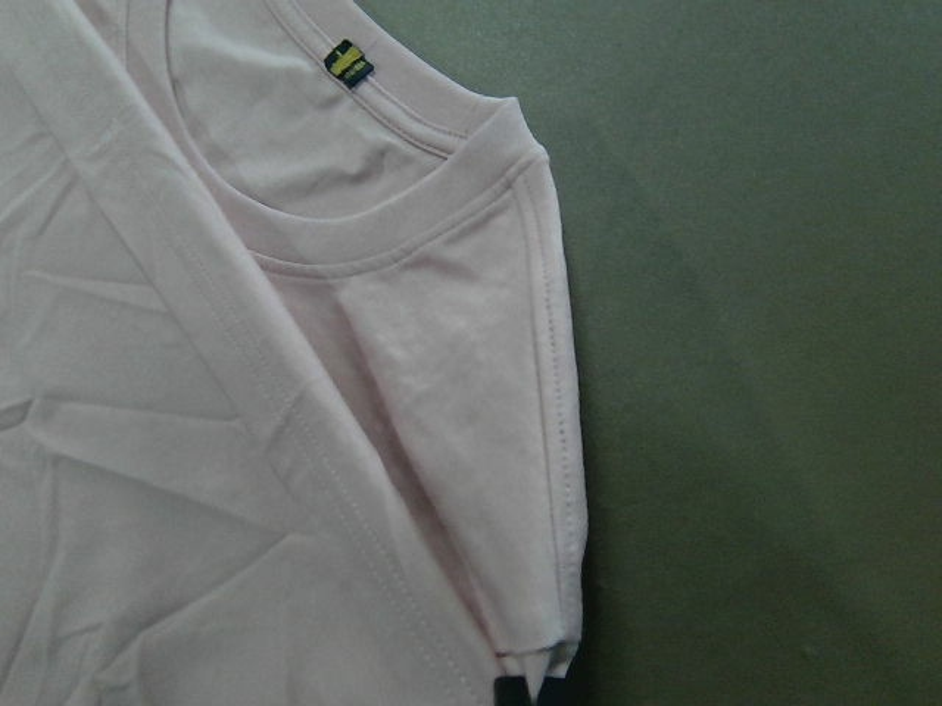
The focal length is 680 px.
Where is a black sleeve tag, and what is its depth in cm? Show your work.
Location: (345, 62)
Edge pixels: (335, 76), (361, 50)
Size in the image = sqrt((361 - 335)**2 + (76 - 50)**2) = 37 px
Real size ~ 1.3 cm
Distance = focal length * real size / size in the image = 680 * 1.3 / 37 = 23.9 cm
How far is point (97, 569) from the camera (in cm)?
22.1
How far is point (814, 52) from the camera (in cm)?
21.3
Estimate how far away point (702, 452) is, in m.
0.197
